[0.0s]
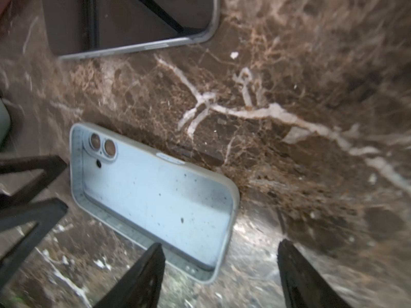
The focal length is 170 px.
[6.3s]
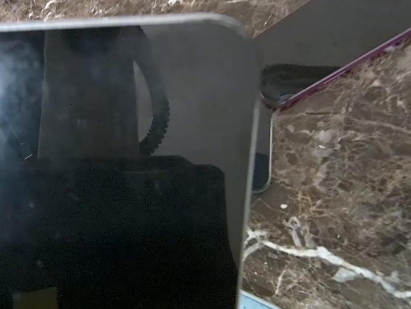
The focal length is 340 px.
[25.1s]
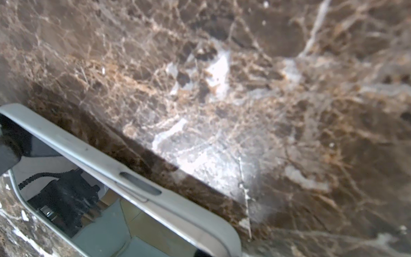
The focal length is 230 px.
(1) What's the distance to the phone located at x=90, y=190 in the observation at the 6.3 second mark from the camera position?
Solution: 0.073 m
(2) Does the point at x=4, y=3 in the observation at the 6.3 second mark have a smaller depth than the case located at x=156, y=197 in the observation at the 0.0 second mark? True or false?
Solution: false
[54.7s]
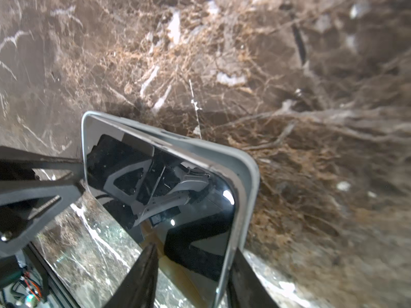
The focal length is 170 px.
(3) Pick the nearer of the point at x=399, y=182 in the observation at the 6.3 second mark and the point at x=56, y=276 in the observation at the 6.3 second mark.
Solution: the point at x=56, y=276 in the observation at the 6.3 second mark
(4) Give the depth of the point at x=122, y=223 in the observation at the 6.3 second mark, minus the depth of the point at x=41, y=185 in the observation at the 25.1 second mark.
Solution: -0.074 m
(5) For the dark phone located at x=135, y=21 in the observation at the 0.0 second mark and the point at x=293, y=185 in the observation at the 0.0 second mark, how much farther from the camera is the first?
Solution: 0.023 m
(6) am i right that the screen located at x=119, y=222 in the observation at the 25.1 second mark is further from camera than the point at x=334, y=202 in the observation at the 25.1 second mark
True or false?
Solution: true
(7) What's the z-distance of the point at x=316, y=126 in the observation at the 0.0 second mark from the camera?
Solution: 0.085 m
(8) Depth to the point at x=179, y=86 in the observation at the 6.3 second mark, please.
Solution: 0.072 m
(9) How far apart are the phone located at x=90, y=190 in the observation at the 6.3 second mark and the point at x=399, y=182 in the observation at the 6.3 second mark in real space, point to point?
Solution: 0.255 m
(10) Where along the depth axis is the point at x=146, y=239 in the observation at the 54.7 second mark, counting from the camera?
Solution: 0.112 m
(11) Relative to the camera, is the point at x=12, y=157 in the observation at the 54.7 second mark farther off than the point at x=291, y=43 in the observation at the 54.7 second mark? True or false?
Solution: true
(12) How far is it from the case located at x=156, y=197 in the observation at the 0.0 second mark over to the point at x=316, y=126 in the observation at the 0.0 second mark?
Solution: 0.119 m
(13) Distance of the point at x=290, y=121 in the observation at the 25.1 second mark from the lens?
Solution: 0.077 m
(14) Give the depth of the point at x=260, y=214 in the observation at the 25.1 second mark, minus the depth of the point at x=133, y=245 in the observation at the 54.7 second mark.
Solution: -0.063 m
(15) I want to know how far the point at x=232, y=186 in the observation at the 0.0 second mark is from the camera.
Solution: 0.107 m
